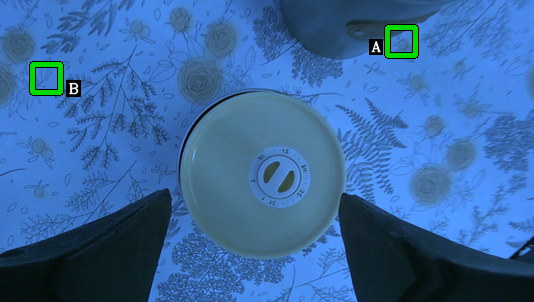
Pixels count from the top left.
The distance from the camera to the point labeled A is two hundred ninety-eight millimetres.
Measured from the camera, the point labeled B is two hundred seventy-seven millimetres away.
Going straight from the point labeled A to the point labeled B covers three hundred twenty millimetres.
